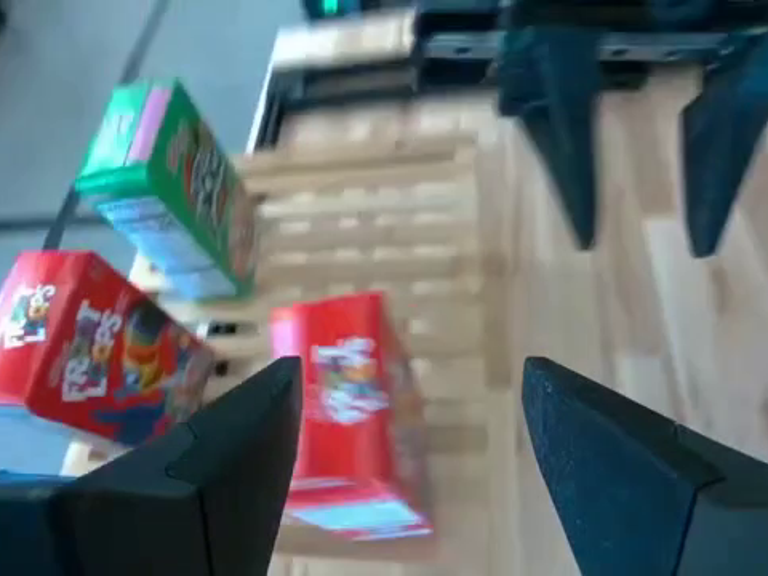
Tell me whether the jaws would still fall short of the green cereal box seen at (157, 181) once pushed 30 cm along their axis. no
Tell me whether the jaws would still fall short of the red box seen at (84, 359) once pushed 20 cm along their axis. no
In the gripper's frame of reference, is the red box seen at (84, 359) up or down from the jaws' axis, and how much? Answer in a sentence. Go 4.8 cm down.
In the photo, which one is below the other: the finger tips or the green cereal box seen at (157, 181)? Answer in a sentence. In the photo, the finger tips are below the green cereal box seen at (157, 181).
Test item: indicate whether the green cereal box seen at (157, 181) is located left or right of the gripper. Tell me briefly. Should be left.
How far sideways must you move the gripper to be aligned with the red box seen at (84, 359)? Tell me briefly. Close to 13.5 cm to the left.
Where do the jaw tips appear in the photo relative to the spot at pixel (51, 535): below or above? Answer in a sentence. In the photo, the jaw tips are above the spot at pixel (51, 535).
